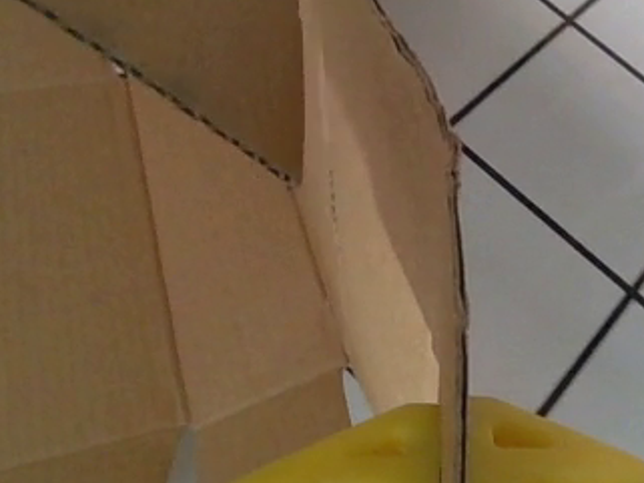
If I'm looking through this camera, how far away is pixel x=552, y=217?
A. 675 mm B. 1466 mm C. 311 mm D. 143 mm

C.

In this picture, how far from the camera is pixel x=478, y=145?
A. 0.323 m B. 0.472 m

A.

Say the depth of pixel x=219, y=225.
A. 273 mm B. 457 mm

A.

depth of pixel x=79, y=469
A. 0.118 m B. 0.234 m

B.

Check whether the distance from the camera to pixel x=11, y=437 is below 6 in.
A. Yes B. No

B.

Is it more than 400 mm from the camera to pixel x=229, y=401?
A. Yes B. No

B.

